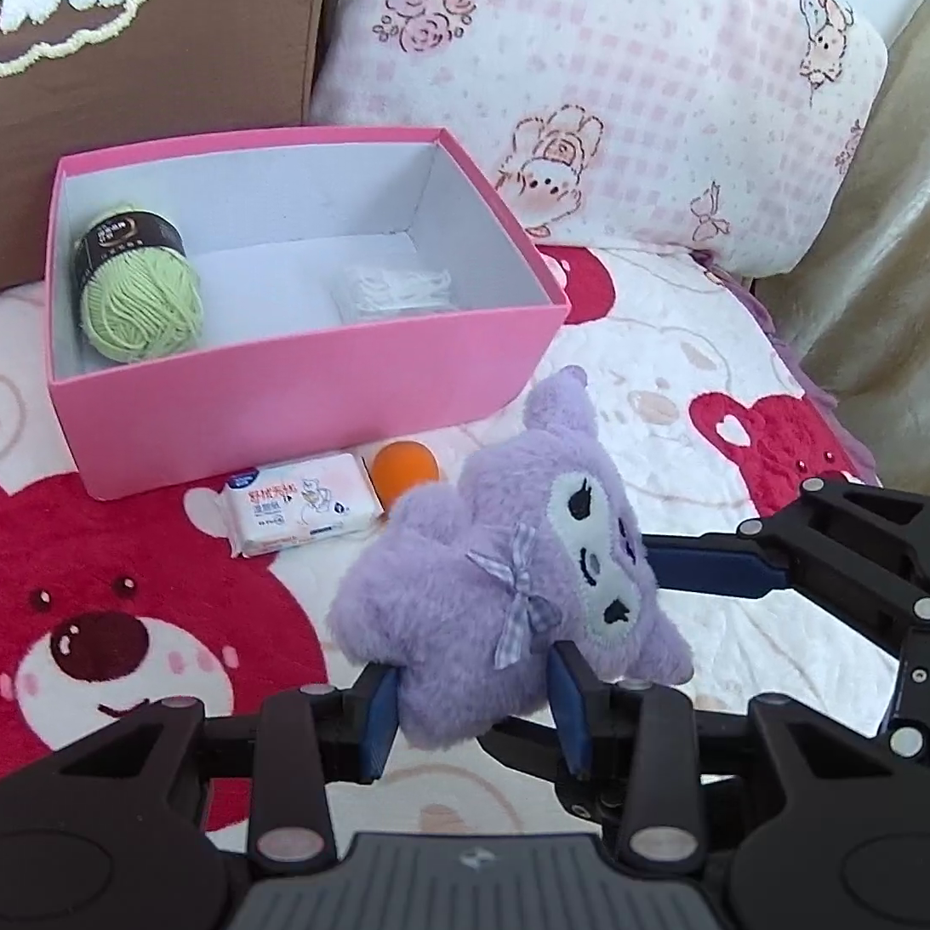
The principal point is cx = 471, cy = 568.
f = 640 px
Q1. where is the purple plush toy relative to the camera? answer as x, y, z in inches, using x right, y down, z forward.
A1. [0.3, 0.7, 5.9]

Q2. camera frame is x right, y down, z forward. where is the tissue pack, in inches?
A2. [-3.8, -0.1, 13.5]

